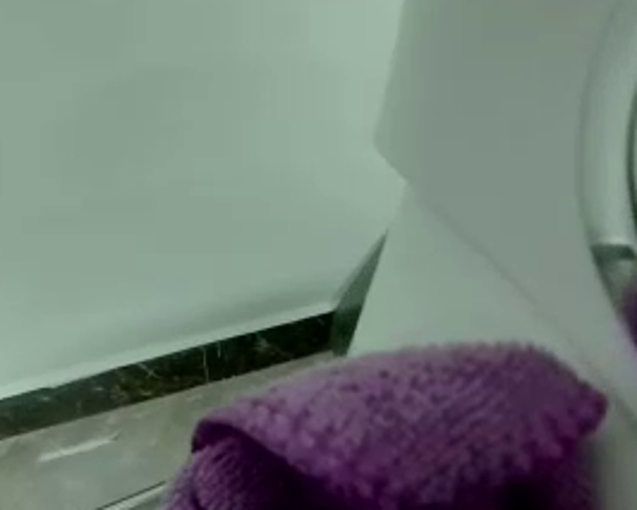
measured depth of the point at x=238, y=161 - 13 inches.
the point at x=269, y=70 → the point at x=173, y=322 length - 12 inches.
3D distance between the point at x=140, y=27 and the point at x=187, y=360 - 15 inches.
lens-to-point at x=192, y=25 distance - 10 inches.
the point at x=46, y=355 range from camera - 13 inches.
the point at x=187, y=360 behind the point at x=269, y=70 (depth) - 6 inches.
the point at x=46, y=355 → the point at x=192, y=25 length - 15 inches.
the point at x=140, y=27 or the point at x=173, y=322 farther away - The point at x=173, y=322.
